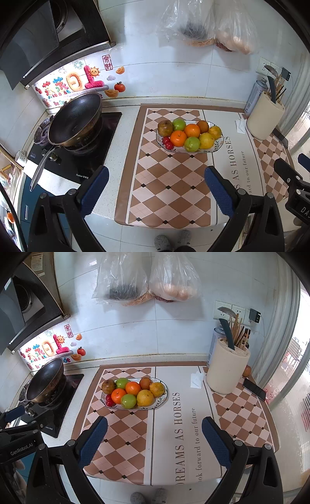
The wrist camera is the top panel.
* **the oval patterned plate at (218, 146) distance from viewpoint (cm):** 41.2
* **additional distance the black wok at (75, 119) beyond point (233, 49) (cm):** 22.1
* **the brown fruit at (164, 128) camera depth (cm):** 42.2
